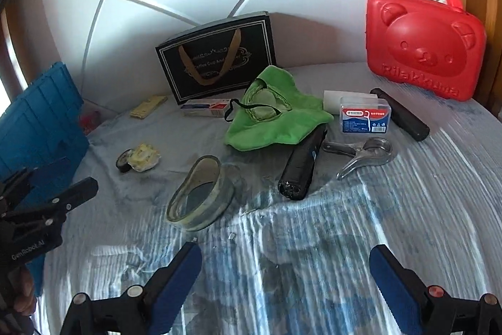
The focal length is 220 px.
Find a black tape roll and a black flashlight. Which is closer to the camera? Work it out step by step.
Black tape roll: at (124, 161), depth ≈ 37.7 cm
Black flashlight: at (302, 165), depth ≈ 29.6 cm
Comparison: 29.6 < 37.7
Closer: black flashlight
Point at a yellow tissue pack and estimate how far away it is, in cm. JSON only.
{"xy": [144, 156], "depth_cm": 37.5}
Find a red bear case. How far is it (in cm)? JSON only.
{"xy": [424, 44], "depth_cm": 33.1}
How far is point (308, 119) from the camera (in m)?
0.329
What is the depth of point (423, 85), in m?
0.417
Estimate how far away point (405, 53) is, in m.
0.377
